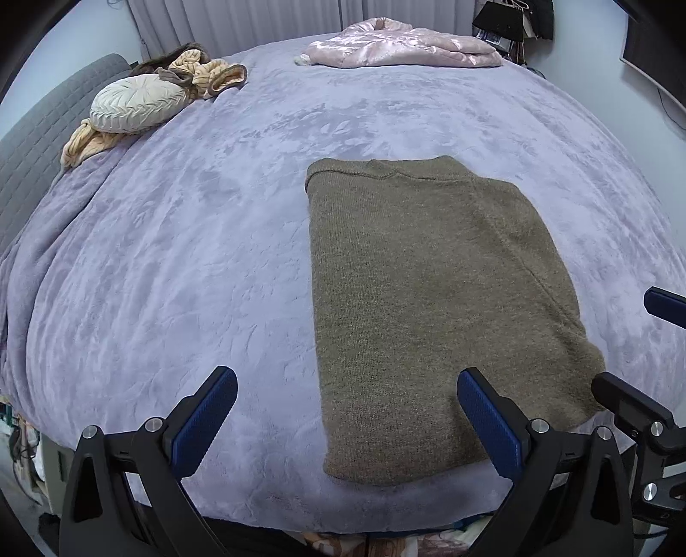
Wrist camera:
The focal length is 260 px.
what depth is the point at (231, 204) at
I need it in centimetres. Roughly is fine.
approx. 29 cm
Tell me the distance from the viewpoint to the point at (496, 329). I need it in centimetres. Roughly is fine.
approx. 14 cm
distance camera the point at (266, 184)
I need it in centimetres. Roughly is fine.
approx. 30 cm
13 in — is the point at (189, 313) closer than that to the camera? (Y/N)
Y
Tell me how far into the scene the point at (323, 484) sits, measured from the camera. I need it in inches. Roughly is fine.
approx. 6 in
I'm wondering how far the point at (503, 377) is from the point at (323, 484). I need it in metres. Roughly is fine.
approx. 0.14 m
